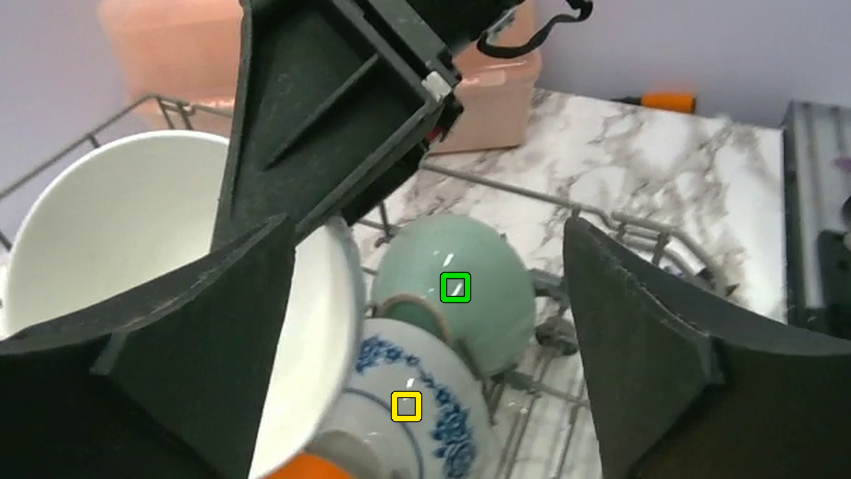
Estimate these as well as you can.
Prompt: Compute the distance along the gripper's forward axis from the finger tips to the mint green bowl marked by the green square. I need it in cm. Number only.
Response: 7.5

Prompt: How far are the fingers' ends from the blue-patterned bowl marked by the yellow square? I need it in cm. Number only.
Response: 17.3

